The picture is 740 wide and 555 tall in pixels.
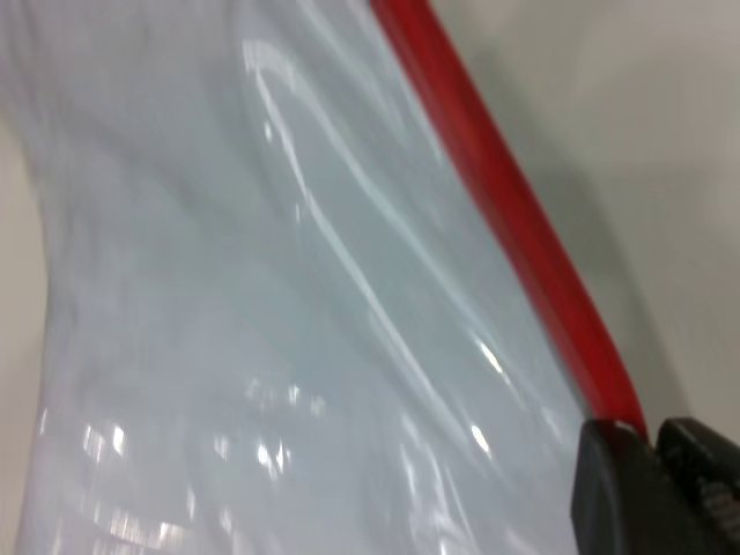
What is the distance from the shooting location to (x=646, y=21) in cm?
19.5

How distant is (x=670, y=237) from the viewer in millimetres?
170

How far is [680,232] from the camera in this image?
0.556ft

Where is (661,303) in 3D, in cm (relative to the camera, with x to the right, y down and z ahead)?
(7.0, 0.5, 16.6)

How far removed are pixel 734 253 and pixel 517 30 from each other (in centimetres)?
9.6

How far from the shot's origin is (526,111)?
0.20 metres

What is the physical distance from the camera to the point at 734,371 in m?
0.15

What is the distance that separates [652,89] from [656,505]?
0.419 ft

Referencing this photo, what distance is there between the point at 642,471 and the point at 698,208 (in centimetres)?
8.8

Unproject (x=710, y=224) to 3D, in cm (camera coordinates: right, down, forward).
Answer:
(8.1, -1.4, 16.7)

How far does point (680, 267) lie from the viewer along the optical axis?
0.546ft

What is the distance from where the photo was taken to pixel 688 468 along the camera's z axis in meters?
0.11

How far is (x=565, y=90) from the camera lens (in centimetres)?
19.9

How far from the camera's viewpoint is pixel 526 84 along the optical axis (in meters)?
0.21

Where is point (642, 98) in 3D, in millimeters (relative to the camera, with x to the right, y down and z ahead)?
(73, -49, 187)
